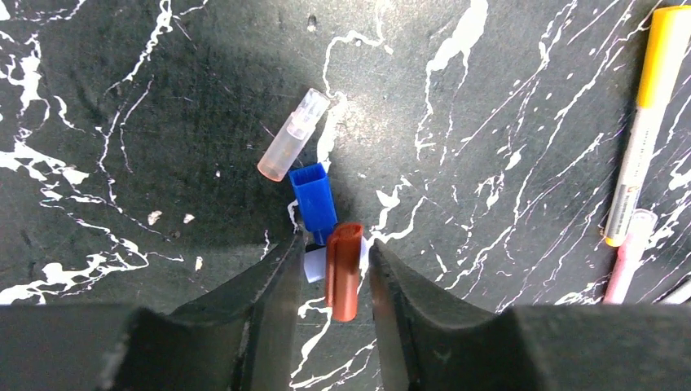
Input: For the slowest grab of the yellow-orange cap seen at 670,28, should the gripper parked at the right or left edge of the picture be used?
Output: left
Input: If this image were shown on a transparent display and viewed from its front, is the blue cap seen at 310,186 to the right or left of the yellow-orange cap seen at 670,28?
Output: left
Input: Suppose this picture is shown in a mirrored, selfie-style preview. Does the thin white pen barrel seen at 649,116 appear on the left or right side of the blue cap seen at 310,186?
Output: left
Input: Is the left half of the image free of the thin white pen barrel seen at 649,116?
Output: yes
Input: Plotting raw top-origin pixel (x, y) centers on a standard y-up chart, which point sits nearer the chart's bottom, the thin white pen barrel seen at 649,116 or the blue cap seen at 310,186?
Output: the thin white pen barrel
